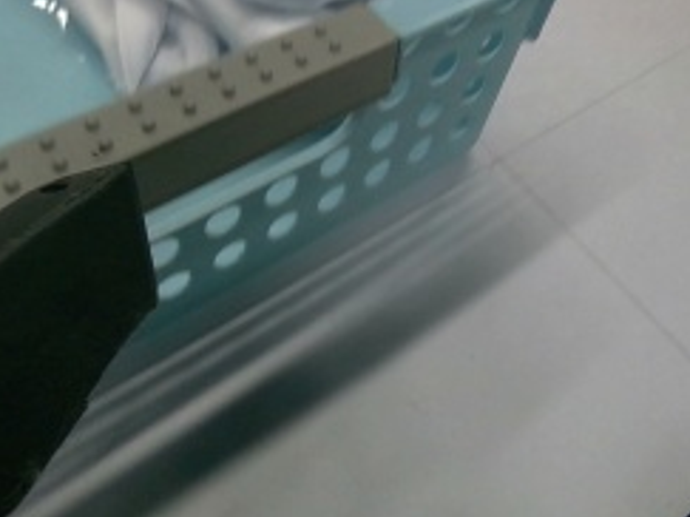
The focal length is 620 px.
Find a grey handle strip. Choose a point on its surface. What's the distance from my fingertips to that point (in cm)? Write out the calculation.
Where the fingertips would meet: pixel (422, 217), depth ≈ 10.8 cm
Grey handle strip: pixel (134, 129), depth ≈ 8.9 cm
Forward = object depth - fingertip depth = 8.9 - 10.8 = -1.9 cm
Right of the fingertips ≈ -4.2 cm
Down from the fingertips ≈ -1.2 cm
Distance = √(forward² + right² + down²) = √((-1.9)² + (-4.2)² + (-1.2)²) = 4.8 cm
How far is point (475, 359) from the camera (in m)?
0.166
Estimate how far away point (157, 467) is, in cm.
14.4
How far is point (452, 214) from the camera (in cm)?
18.9
